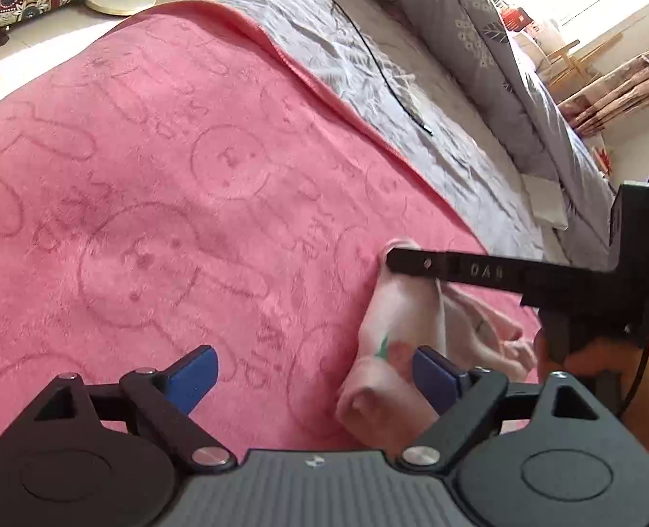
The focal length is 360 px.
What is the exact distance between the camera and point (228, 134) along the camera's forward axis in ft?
0.777

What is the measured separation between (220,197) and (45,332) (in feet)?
0.431

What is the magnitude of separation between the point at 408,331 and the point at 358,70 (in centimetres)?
40.4

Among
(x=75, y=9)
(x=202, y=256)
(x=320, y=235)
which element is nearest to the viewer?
(x=202, y=256)

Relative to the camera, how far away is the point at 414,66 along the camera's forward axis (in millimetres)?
625

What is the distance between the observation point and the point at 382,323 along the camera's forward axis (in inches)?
8.34

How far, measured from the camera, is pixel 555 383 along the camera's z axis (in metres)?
0.079

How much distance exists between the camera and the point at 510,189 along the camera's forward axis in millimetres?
701

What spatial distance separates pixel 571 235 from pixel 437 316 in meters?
0.938

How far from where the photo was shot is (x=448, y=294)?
264mm

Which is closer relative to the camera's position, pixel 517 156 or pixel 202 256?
pixel 202 256

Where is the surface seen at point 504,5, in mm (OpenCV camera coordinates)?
(1251, -1787, 1759)

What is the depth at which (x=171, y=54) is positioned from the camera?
22.4cm

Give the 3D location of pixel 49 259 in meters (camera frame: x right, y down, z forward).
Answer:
(-0.125, -0.002, 0.127)

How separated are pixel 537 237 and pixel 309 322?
27.91 inches

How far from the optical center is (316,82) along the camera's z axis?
33.1 centimetres

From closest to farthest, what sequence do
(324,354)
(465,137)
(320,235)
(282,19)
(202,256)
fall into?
1. (202,256)
2. (324,354)
3. (320,235)
4. (282,19)
5. (465,137)

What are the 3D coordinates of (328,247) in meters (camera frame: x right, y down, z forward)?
(0.003, -0.012, 0.266)

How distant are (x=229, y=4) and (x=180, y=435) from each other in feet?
1.482

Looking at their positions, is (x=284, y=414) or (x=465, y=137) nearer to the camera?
(x=284, y=414)

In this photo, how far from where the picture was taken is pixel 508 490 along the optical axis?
0.150 ft

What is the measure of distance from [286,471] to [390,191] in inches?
12.98

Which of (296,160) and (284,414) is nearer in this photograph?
(284,414)
